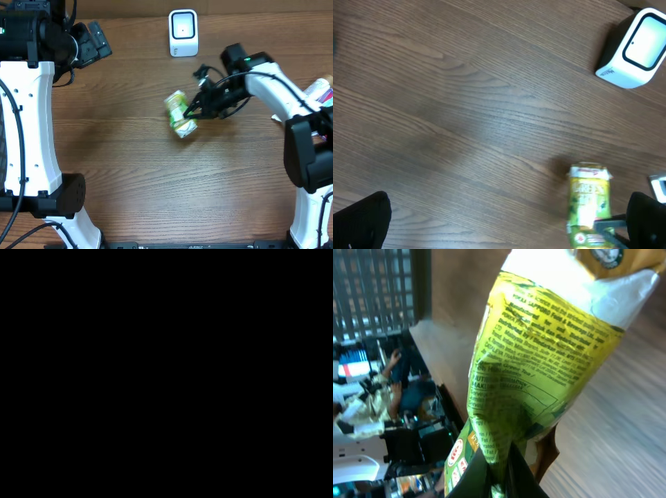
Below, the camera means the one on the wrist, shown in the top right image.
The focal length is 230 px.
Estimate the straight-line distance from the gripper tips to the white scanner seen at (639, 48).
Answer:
About 41.8 centimeters.
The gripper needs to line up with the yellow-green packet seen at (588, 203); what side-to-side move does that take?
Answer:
Right: 12.6 centimeters.
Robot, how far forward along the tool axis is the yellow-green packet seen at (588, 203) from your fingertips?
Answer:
About 18.1 centimeters.
